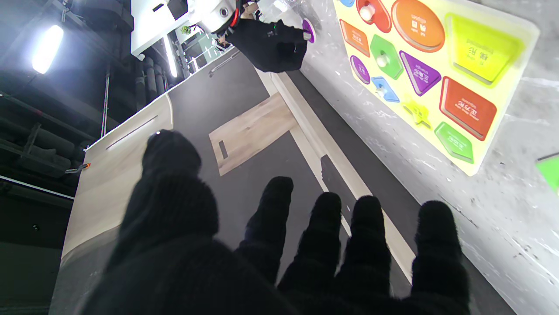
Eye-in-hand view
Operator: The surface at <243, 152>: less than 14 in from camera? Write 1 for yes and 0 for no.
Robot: 0
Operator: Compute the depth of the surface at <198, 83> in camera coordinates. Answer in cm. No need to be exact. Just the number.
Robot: 112
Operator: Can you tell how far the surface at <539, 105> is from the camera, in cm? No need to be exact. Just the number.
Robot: 14
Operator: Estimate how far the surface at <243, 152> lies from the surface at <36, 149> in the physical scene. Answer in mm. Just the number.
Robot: 2605
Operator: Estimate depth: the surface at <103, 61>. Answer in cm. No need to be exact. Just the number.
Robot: 300
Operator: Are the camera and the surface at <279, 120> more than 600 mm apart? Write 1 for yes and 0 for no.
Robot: 1
